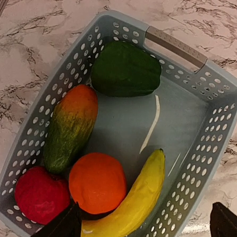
Moving straight along its axis, the tool tip reaches the level of the orange seen at (96, 183) after 75 mm.
When the yellow banana seen at (132, 203) and the red apple seen at (41, 194) are compared by distance to the fingertips, the closer is the yellow banana.
The side of the gripper that the orange seen at (96, 183) is on is the left.
